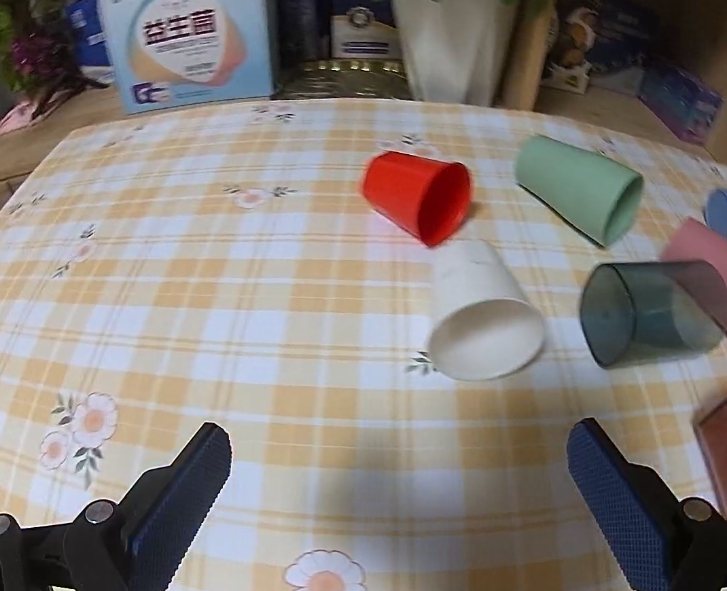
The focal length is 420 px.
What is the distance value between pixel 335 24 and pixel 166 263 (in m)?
0.574

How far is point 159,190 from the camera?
0.372m

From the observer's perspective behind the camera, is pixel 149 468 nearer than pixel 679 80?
Yes

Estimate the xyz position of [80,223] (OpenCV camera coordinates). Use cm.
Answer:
(-28.5, -7.2, 34.6)

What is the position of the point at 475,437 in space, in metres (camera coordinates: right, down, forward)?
(0.061, 0.078, 0.214)

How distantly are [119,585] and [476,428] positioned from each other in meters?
0.201

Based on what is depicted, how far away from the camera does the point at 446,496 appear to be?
19.2cm

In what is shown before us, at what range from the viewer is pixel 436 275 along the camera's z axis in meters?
0.240

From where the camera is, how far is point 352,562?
171mm

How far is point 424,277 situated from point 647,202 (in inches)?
11.34

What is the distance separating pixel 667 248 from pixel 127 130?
64.1 centimetres

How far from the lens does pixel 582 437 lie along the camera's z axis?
0.096m

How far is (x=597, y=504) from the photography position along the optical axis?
0.082 meters

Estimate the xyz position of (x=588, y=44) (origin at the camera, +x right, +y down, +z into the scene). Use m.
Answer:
(0.380, -0.444, 0.555)

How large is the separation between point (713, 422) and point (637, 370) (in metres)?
0.068

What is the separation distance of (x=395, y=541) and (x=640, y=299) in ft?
0.610

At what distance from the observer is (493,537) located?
176mm

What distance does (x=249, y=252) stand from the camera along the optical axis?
0.310 meters

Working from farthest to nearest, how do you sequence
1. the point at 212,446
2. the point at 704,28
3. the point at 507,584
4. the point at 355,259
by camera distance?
the point at 704,28 > the point at 355,259 > the point at 507,584 > the point at 212,446

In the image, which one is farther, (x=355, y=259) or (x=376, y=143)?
(x=376, y=143)

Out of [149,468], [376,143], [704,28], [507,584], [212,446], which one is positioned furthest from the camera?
[704,28]

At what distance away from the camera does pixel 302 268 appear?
298 mm

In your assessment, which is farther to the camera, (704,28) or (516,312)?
(704,28)
